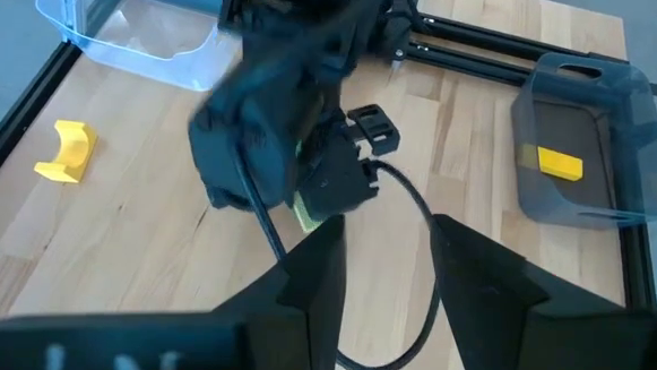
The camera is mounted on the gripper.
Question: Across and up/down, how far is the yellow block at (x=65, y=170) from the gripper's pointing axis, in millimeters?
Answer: 324 millimetres to the left, 79 millimetres down

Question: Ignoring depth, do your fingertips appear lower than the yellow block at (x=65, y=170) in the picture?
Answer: yes

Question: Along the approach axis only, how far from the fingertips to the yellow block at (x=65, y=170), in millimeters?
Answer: 264 millimetres

